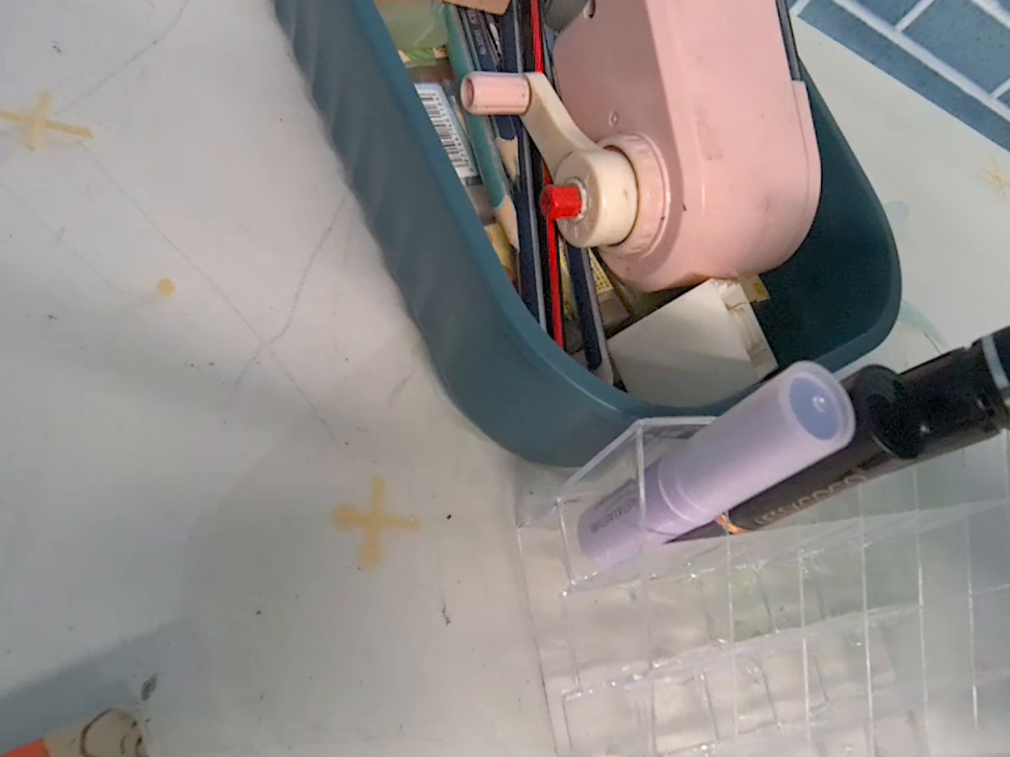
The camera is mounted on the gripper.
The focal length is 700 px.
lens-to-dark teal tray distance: 8.0 inches
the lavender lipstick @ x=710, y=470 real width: 0.7 inches
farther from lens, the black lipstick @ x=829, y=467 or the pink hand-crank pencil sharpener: the pink hand-crank pencil sharpener
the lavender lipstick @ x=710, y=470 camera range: 6.2 inches
